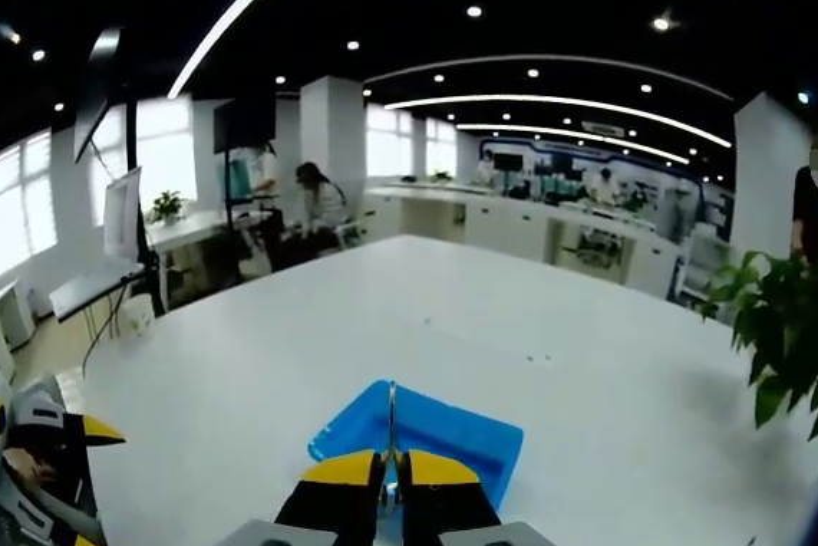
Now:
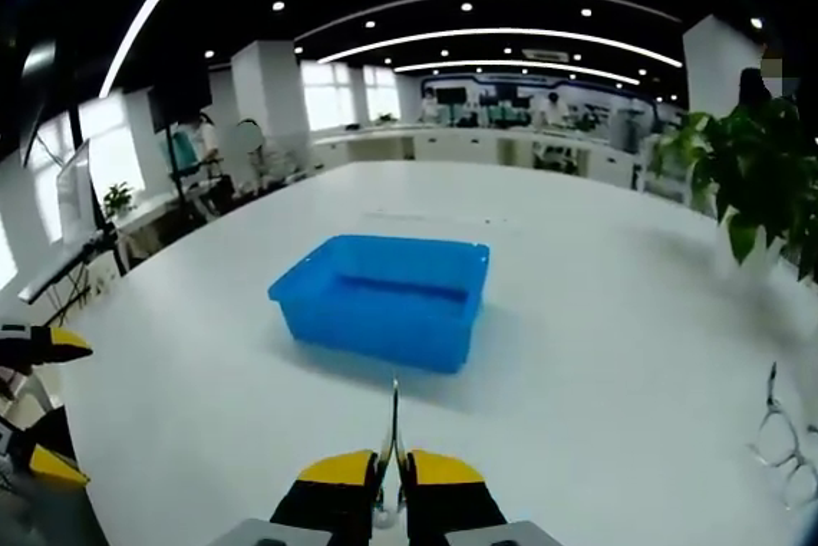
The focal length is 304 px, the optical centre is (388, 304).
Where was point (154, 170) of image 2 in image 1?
[208, 186]
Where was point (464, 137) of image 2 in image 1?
[516, 211]
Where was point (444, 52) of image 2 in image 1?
[505, 115]
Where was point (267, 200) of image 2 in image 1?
[314, 266]
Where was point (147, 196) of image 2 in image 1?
[197, 208]
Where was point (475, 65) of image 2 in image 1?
[534, 132]
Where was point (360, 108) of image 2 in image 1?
[419, 161]
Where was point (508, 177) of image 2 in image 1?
[555, 282]
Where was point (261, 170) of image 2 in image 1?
[314, 212]
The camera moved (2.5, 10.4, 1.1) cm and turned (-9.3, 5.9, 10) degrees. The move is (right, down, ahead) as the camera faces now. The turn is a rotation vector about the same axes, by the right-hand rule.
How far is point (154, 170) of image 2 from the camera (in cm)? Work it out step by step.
In image 1: (208, 186)
Lens distortion: too large to triangulate
Estimated depth ≈ 302.0 cm
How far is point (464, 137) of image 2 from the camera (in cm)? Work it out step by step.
In image 1: (516, 211)
Lens distortion: too large to triangulate
Estimated depth ≈ 224.8 cm
